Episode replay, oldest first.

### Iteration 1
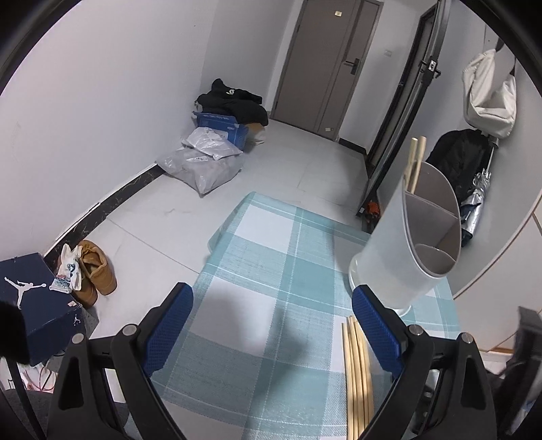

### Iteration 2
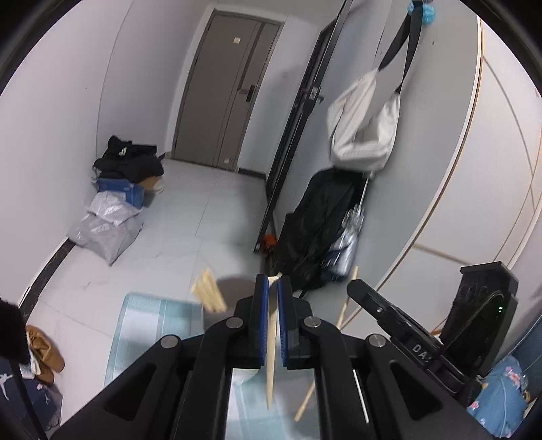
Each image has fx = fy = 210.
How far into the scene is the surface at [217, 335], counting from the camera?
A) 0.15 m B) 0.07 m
B)
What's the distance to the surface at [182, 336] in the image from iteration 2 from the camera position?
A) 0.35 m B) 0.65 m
A)
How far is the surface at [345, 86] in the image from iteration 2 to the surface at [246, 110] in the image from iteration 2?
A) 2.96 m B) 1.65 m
B)
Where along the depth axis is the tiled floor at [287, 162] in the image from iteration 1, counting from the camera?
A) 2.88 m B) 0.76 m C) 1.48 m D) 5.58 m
C)
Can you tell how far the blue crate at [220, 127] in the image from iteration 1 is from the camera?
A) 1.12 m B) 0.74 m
A)
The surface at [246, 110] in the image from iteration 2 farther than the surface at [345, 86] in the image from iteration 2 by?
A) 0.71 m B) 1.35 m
B)
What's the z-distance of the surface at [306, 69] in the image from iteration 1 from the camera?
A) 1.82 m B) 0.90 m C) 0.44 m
A)
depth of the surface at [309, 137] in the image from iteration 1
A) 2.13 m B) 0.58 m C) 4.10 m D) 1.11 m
A)
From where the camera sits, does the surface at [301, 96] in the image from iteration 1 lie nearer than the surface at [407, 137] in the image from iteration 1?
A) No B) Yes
A)
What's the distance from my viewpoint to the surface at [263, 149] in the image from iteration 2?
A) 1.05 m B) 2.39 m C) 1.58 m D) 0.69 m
B)
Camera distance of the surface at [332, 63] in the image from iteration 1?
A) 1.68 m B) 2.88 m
A)
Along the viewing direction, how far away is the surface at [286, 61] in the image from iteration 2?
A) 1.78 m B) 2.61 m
A)
